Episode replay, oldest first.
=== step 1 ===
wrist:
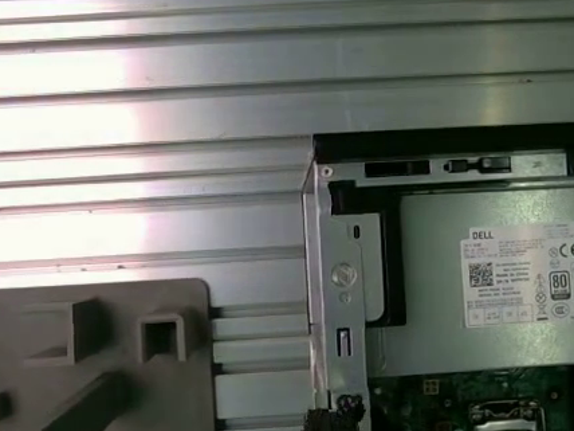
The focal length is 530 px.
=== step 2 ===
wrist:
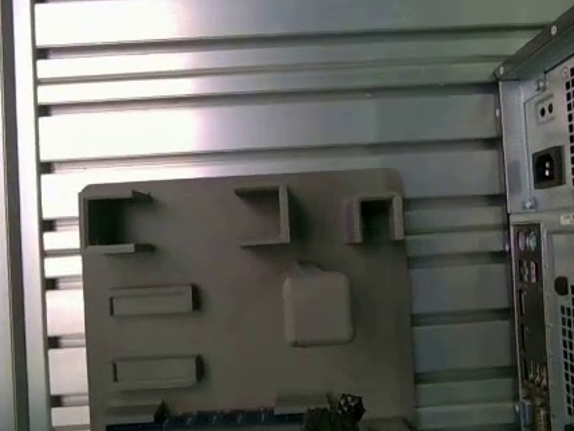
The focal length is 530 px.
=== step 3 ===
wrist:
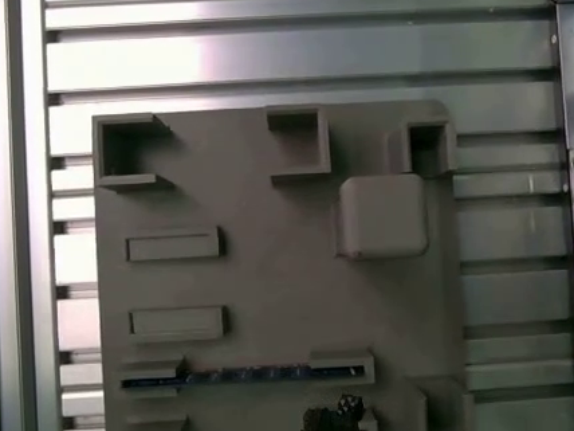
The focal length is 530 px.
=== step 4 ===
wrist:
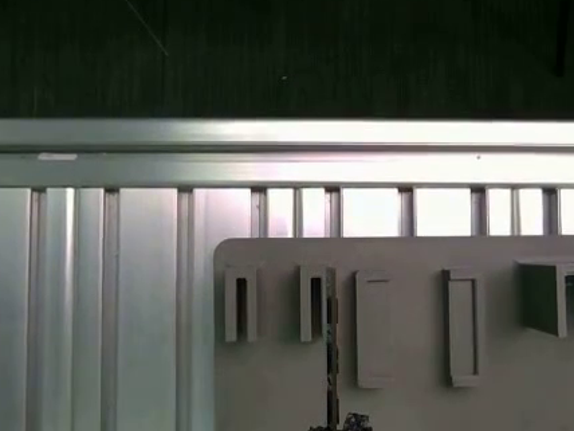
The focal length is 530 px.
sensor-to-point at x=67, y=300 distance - 11.1 inches.
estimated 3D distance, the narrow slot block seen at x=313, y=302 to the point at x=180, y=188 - 3.7 inches.
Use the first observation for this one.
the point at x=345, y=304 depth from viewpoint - 8.2 inches.
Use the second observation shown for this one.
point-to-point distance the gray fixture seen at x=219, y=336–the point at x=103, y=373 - 3.1 inches.
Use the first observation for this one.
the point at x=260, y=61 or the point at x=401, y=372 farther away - The point at x=260, y=61.
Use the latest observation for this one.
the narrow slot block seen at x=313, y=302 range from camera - 10.4 inches.
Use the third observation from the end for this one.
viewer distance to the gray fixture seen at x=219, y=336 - 13.9 inches.
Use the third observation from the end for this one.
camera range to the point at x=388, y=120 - 14.5 inches.
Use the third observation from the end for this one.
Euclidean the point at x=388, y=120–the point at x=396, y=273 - 4.2 inches.
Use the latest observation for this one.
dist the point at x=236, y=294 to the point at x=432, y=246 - 4.1 inches.
